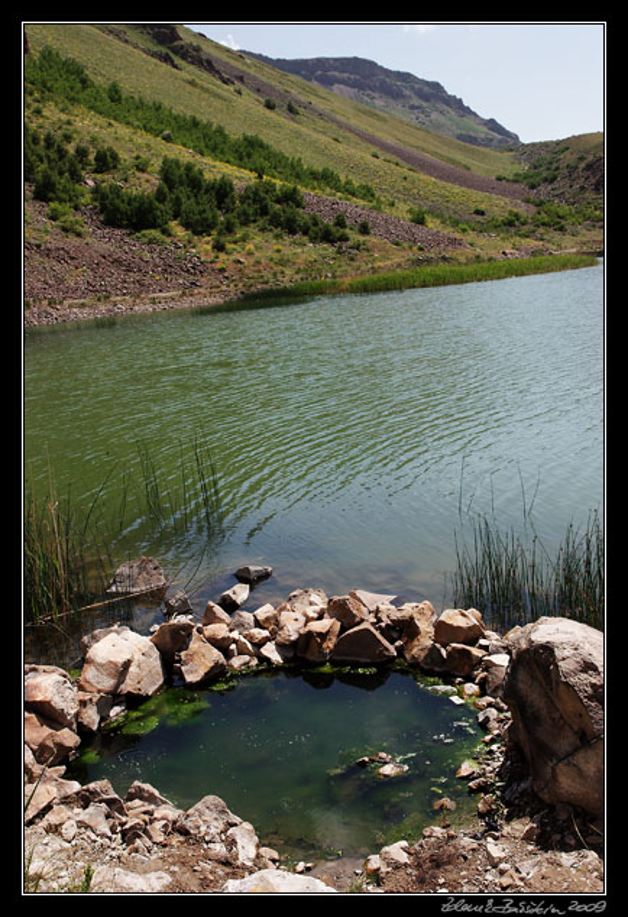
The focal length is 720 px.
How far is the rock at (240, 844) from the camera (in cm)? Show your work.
Edge pixels: (242, 821), (242, 865)
Actual size ≈ 30.9 cm
Size in the image = 865 − 821 = 44 px
Depth = focal length × actual size / size in the image = 720 × 30.9 / 44 = 505.6 cm
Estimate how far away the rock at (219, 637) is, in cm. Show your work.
Edge pixels: (203, 637), (232, 637)
Actual size ≈ 32.4 cm
Size in the image = 232 − 203 = 29 px
Depth = focal length × actual size / size in the image = 720 × 32.4 / 29 = 804.4 cm
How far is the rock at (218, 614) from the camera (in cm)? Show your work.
Edge pixels: (202, 618), (230, 618)
Actual size ≈ 32.7 cm
Size in the image = 230 − 202 = 28 px
Depth = focal length × actual size / size in the image = 720 × 32.7 / 28 = 840.9 cm
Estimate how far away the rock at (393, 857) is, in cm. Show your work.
Edge pixels: (380, 855), (409, 855)
Actual size ≈ 19.6 cm
Size in the image = 409 − 380 = 29 px
Depth = focal length × actual size / size in the image = 720 × 19.6 / 29 = 486.6 cm
